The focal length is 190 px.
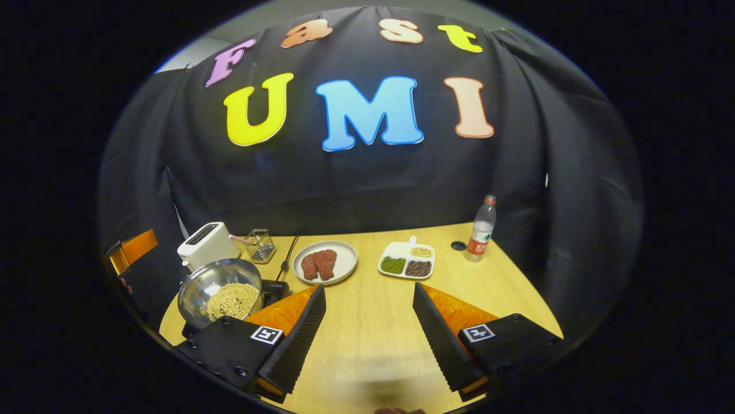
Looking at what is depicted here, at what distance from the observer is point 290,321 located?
0.275ft

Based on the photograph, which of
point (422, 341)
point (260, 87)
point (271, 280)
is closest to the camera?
point (422, 341)

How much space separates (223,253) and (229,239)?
7.0cm

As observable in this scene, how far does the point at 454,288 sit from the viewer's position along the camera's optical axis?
0.408m

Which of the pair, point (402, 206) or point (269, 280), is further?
point (402, 206)

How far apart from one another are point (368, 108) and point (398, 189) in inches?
13.80

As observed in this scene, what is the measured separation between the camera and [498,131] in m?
0.541

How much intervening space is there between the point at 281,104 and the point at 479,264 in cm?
91.2

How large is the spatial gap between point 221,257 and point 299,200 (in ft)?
1.303

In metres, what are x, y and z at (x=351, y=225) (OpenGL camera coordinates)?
(-0.072, -0.062, -0.734)

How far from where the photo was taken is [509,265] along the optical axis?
43.1 cm

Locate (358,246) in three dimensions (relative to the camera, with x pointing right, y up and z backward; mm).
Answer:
(-39, -141, -646)

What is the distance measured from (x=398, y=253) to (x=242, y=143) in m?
0.754

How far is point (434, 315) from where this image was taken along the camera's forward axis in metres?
0.092

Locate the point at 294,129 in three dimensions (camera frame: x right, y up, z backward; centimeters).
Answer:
(-26.8, 33.7, -56.7)

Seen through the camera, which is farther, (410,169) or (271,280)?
(410,169)

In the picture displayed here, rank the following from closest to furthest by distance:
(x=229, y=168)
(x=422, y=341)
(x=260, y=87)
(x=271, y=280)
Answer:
(x=422, y=341) → (x=271, y=280) → (x=260, y=87) → (x=229, y=168)

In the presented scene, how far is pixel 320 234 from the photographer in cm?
75.8

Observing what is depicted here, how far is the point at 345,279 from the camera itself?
49.3 cm

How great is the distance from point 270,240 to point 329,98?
623 millimetres

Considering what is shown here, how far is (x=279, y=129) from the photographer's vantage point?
560 millimetres

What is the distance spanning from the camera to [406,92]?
508mm

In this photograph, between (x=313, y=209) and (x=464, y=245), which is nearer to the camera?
(x=464, y=245)
